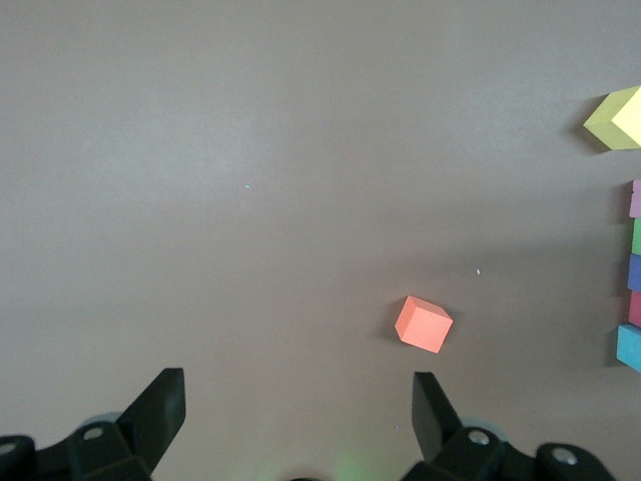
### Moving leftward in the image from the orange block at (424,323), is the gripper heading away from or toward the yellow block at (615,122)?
Away from.

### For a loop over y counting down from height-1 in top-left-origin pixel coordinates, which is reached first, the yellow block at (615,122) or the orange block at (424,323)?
The orange block.

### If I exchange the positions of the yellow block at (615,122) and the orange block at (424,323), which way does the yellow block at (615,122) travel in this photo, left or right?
Left.

